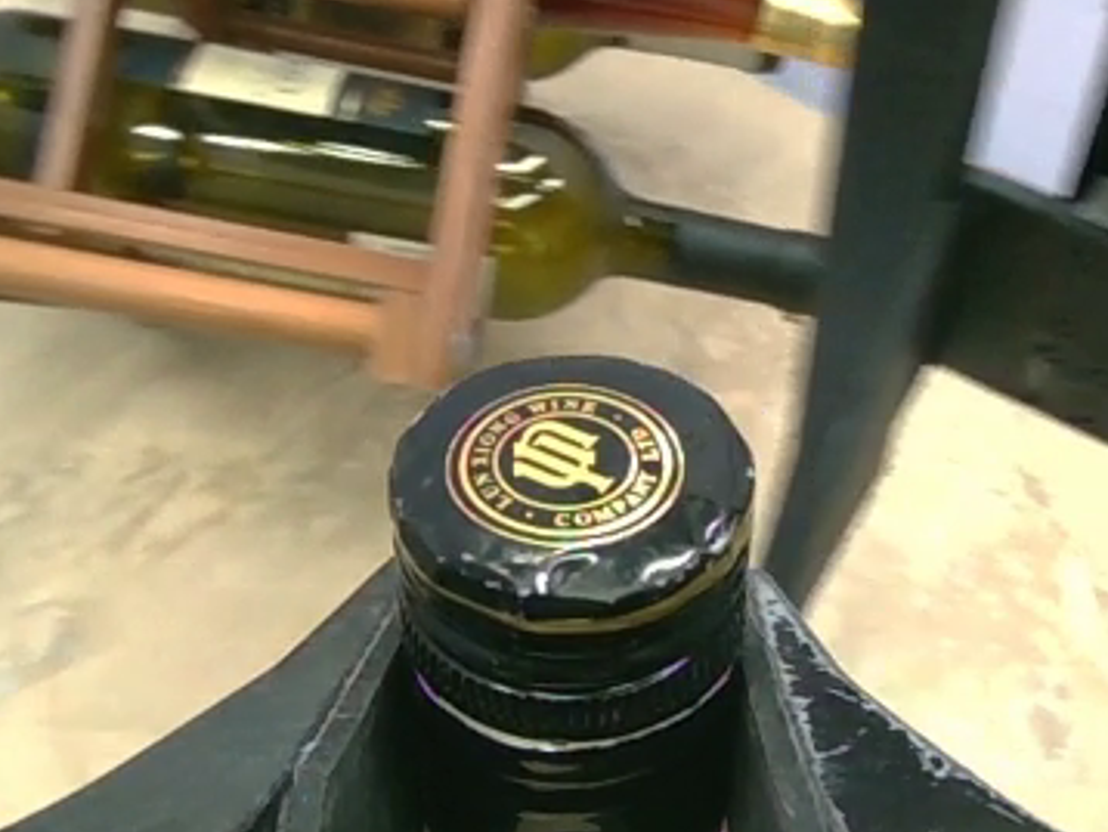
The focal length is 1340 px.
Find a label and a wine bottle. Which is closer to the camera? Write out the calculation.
Label: pixel (567, 456), depth ~ 10.9 cm
Wine bottle: pixel (239, 134), depth ~ 42.5 cm
Compare the depths: 10.9 < 42.5
Answer: label
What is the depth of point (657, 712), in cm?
9.8
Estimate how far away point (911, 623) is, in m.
0.47
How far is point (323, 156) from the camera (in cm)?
42.8
